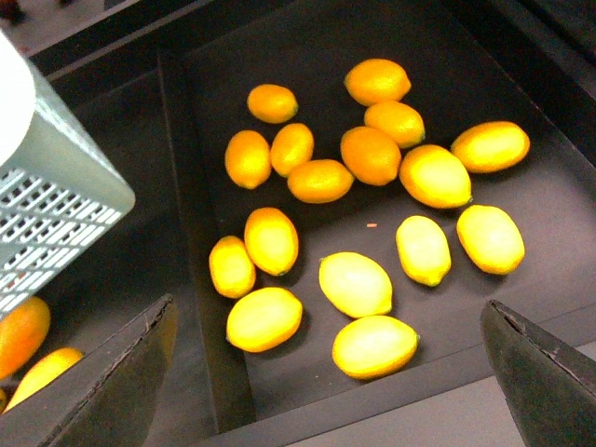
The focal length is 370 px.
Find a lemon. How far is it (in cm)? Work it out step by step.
Position in the image: (356, 285)
Edges: (319, 284), (391, 284)
Apparent size = 391 - 319 = 72 px
True size: about 7.8 cm
Depth = focal length * true size / apparent size = 370 * 7.8 / 72 = 40.1 cm
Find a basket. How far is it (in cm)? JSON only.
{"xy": [55, 214], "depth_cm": 27.8}
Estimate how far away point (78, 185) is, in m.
0.273
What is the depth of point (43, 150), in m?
0.224
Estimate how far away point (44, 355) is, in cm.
49.7
